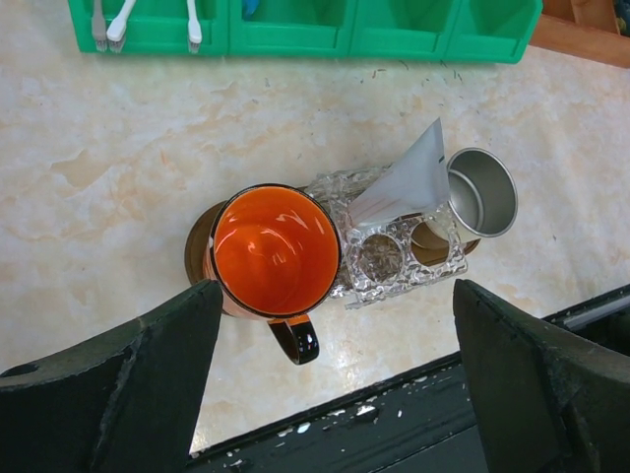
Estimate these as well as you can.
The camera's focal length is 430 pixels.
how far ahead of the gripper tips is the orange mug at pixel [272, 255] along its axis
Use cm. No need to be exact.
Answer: 14
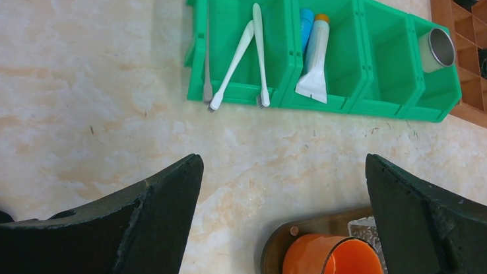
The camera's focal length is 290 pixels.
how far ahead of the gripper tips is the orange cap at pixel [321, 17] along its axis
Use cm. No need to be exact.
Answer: 35
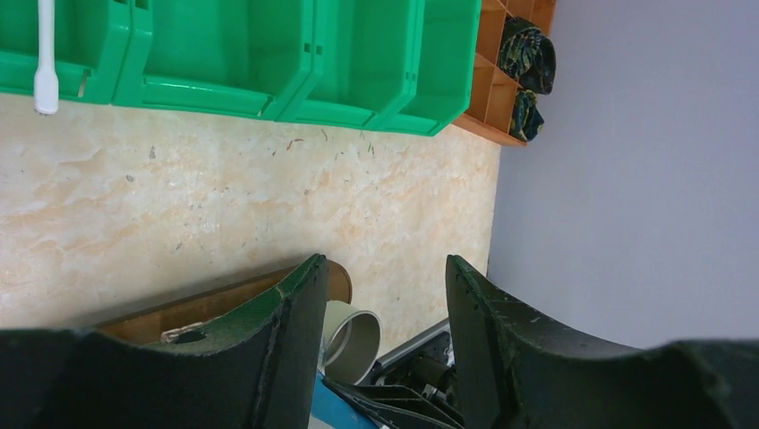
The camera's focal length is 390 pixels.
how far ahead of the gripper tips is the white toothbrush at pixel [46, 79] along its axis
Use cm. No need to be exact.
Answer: 11
